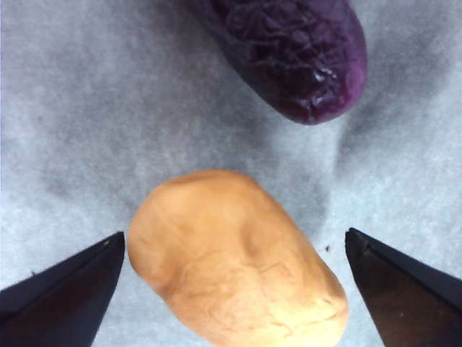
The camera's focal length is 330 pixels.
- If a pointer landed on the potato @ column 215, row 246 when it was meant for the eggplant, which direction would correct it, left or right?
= right
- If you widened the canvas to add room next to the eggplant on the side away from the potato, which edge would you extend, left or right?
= right
